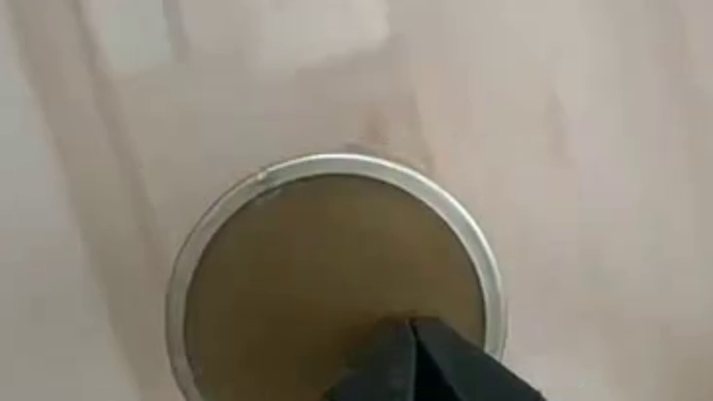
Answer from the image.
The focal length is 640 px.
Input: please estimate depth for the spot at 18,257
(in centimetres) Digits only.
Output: 22.1
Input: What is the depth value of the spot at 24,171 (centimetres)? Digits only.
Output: 21.9
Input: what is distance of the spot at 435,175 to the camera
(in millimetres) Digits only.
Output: 217
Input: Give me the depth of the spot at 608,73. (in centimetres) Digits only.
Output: 21.5
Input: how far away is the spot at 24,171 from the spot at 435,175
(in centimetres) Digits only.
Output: 14.0
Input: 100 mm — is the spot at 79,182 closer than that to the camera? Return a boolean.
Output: False
